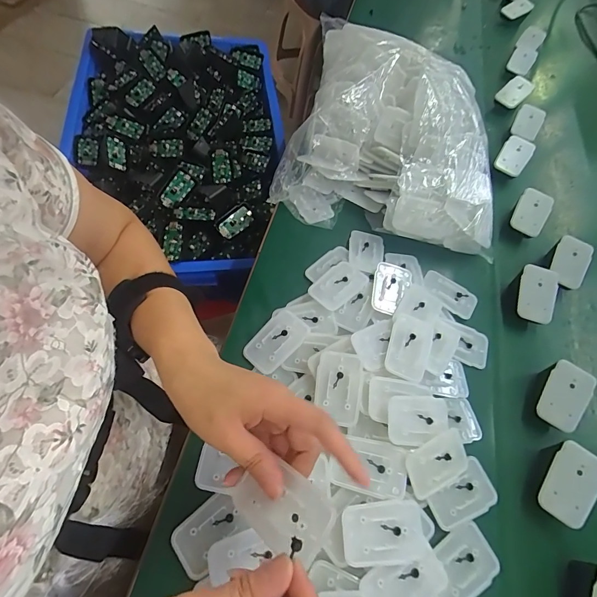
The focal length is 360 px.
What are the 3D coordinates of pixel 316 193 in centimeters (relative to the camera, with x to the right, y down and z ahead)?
(2.5, -14.3, 48.9)

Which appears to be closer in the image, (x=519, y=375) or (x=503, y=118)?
(x=519, y=375)

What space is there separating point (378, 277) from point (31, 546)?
37.1cm

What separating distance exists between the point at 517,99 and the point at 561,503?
0.61m

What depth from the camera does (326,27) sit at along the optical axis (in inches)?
20.82

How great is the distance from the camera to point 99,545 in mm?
287

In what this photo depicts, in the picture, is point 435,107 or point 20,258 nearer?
point 20,258

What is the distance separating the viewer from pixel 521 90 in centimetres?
60.9

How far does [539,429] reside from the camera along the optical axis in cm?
39.3

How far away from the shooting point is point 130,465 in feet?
1.09

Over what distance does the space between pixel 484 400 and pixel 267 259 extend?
0.29m

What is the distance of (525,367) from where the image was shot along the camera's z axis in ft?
1.40

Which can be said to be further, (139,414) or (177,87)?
(177,87)

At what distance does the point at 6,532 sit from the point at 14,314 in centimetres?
10.7

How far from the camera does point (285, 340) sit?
38.9 cm

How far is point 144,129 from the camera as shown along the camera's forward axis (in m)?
0.66

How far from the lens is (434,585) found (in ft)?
0.99

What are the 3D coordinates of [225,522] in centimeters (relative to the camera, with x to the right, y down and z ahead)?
(-6.2, 19.3, 31.7)

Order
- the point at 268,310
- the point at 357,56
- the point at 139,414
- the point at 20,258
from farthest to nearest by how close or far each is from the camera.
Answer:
1. the point at 357,56
2. the point at 268,310
3. the point at 139,414
4. the point at 20,258

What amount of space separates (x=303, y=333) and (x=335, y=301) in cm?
5.3

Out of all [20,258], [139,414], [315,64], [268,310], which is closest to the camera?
[20,258]

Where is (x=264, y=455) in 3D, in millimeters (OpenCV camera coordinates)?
(-22, 104, 243)

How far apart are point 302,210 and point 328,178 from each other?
0.05 m
